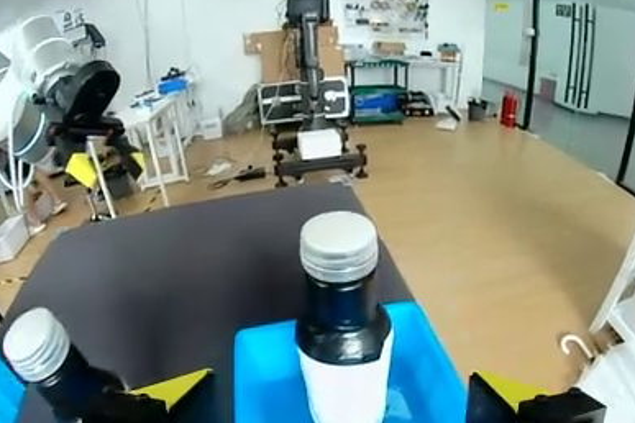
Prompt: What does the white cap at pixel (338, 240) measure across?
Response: roughly 0.038 metres

